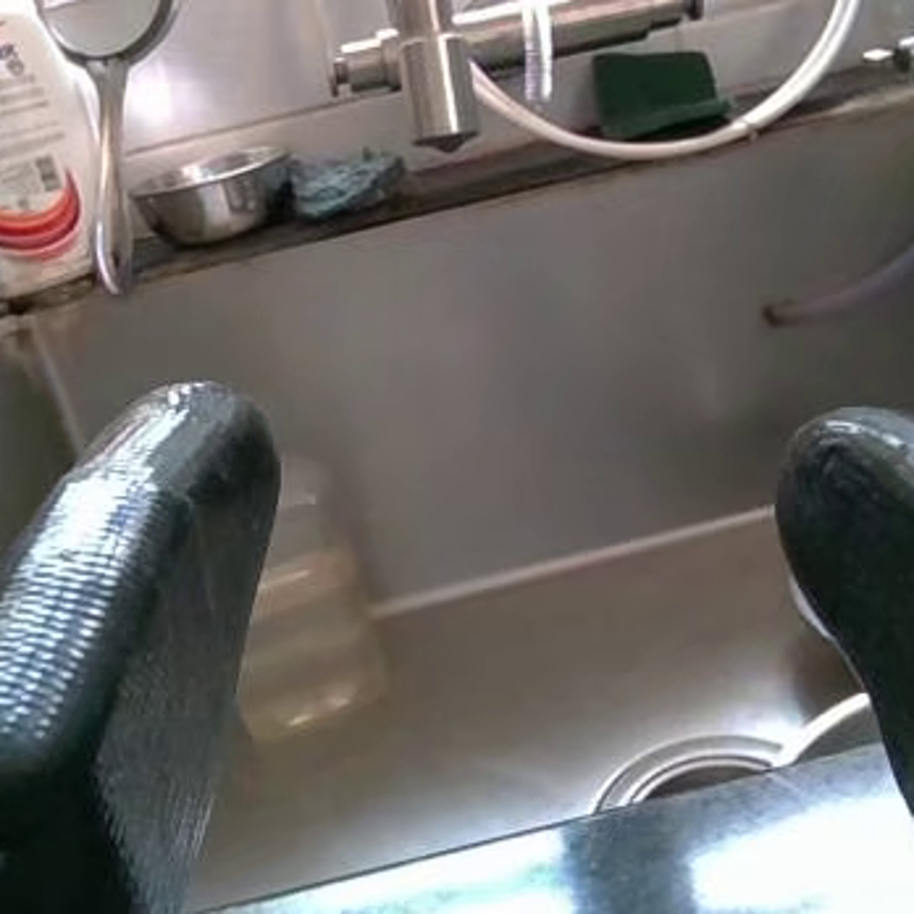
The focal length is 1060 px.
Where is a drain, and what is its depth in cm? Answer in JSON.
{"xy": [692, 765], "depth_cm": 45.9}
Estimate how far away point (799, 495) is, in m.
0.101
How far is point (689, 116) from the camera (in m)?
0.528
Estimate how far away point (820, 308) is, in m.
0.569
